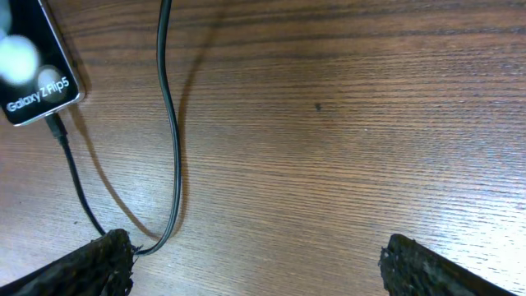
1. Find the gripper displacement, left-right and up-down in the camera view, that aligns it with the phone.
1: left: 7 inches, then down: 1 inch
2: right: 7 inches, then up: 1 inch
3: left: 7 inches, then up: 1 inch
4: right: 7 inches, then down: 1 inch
3
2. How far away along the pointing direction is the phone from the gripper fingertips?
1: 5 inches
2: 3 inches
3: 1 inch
1
